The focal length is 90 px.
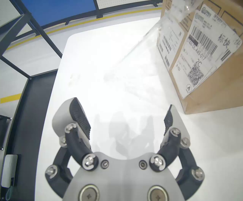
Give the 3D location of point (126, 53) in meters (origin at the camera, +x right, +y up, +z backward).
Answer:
(0.008, 0.148, -0.284)

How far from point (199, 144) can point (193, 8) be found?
0.705 feet

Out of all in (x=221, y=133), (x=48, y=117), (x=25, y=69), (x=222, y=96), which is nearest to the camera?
(x=222, y=96)

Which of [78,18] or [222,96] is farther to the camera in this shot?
[78,18]

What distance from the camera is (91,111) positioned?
217 mm

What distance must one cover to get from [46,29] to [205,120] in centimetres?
307.3

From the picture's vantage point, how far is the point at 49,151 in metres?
0.187

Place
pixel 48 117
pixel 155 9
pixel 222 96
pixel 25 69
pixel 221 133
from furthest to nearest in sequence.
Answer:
pixel 155 9
pixel 25 69
pixel 48 117
pixel 221 133
pixel 222 96

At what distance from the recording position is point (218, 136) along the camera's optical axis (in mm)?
158

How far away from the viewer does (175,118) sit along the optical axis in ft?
0.320

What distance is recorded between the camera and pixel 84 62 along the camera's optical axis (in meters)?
0.294

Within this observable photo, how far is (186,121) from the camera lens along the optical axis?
0.177 meters

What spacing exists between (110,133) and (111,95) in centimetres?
8.9

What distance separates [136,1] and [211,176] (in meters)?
2.647

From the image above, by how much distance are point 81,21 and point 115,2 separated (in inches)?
31.84

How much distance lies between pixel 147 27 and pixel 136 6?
222.8 cm

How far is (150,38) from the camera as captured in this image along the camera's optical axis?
299 millimetres

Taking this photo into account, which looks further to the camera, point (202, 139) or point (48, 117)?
point (48, 117)

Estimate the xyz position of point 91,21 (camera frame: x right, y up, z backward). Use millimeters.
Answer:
(-670, 1621, -1781)

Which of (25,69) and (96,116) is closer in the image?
(96,116)

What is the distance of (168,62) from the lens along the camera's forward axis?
0.714ft

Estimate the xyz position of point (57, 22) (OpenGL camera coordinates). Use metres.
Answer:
(-1.468, 1.715, -1.826)

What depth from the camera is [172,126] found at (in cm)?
8.9
